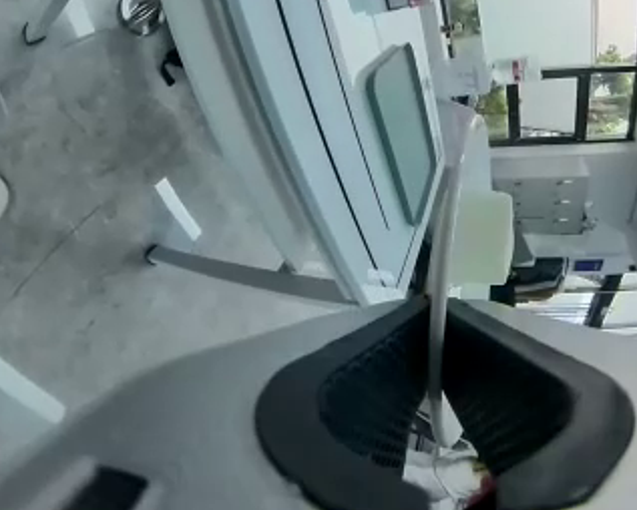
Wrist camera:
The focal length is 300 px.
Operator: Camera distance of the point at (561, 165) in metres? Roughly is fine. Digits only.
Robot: 2.45
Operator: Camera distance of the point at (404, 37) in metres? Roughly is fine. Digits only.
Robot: 0.51
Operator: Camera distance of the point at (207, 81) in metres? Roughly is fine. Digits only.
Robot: 0.42
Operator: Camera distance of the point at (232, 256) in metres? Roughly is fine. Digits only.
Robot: 1.27
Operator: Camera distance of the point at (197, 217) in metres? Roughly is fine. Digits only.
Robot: 1.12
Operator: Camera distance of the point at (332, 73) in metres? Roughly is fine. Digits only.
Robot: 0.34
